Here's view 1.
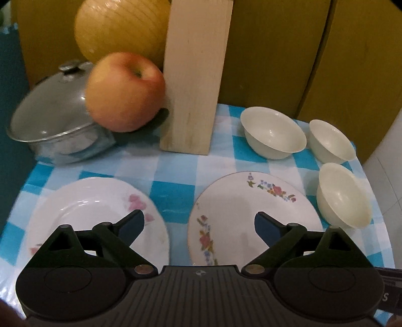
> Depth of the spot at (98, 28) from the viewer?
I'd estimate 14.7 centimetres.
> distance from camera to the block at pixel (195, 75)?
Looks like 20.3 centimetres.
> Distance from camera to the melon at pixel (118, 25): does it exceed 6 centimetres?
Yes.
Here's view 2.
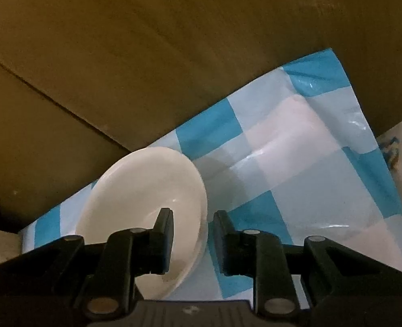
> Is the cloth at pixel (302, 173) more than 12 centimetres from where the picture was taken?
Yes.
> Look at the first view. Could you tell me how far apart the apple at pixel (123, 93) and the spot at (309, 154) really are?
I'd say 32.2 centimetres.
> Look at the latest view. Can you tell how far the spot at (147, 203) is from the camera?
20.4 centimetres, roughly.
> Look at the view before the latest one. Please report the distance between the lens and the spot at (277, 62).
About 30.2 centimetres.
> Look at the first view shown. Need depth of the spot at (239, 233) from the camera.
20.3 centimetres.
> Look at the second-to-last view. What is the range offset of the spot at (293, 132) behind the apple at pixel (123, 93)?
Estimated 15.9 centimetres.
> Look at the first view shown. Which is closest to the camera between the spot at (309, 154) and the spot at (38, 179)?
The spot at (38, 179) is nearer the lens.
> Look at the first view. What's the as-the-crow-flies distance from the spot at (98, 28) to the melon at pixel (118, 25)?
2.6 centimetres
